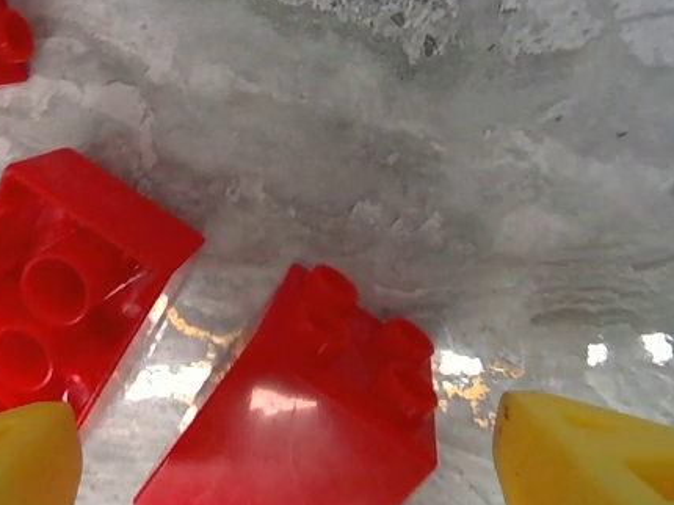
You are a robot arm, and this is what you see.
Input: What depth would a depth sensor at the camera report for the tipped red brick? I need it in centimeters. Say it as you would aloud.
Output: nine centimetres
